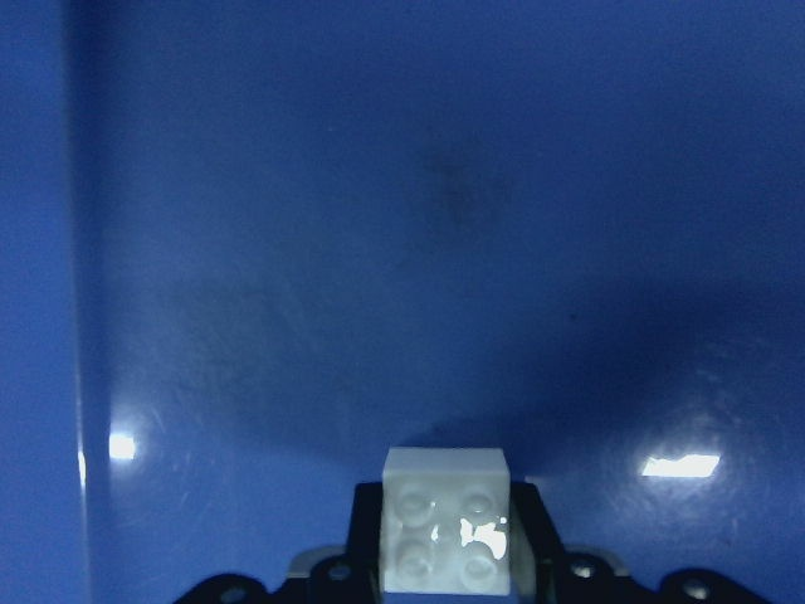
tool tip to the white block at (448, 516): 17 mm.
